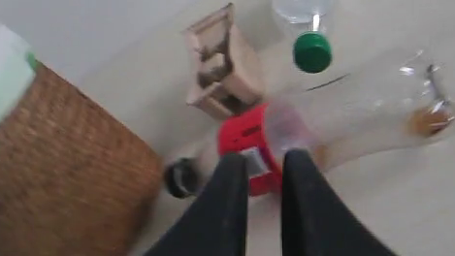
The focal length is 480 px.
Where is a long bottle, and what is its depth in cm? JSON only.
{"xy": [393, 104], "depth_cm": 35.5}
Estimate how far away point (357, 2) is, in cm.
46.8
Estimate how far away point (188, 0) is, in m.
0.749
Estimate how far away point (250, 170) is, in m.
0.344
